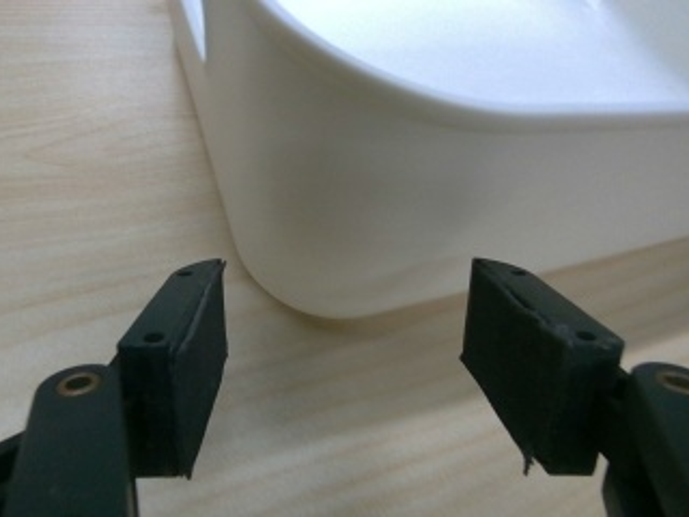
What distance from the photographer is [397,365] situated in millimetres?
152

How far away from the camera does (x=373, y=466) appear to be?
134 millimetres

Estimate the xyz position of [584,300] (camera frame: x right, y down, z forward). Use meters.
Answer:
(0.091, 0.016, 0.185)

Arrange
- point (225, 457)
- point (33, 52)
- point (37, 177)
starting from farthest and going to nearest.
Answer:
point (33, 52), point (37, 177), point (225, 457)

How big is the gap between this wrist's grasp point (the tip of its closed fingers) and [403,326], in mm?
51

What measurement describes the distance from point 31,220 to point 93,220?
0.019 metres

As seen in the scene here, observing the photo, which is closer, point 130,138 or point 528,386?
point 528,386

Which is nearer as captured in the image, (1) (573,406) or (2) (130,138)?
(1) (573,406)

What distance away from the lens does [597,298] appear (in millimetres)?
187

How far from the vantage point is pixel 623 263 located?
0.655 ft

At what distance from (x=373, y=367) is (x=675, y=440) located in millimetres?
97

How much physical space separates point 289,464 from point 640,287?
0.513ft

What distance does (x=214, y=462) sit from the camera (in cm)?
12.4

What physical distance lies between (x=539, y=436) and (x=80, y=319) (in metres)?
0.123

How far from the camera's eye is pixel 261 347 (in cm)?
14.3

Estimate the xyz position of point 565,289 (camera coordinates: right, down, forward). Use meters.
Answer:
(0.084, 0.012, 0.185)

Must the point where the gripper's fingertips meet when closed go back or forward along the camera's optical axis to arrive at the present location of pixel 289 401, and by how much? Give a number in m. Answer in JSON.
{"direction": "forward", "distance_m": 0.023}

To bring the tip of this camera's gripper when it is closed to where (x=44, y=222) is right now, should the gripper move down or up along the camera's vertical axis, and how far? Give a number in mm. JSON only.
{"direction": "up", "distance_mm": 19}

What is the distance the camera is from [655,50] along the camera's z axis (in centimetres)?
27.5

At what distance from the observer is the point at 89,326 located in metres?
0.133

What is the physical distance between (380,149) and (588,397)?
5.7 cm

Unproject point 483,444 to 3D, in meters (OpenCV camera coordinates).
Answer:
(0.042, 0.057, 0.146)

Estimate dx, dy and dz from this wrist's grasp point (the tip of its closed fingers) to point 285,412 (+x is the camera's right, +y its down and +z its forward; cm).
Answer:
(-1.8, 3.7, 2.1)

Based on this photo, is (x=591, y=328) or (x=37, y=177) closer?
(x=591, y=328)

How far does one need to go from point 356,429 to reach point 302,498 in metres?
0.024

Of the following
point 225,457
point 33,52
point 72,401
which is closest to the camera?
point 72,401

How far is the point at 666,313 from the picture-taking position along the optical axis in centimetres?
19.2
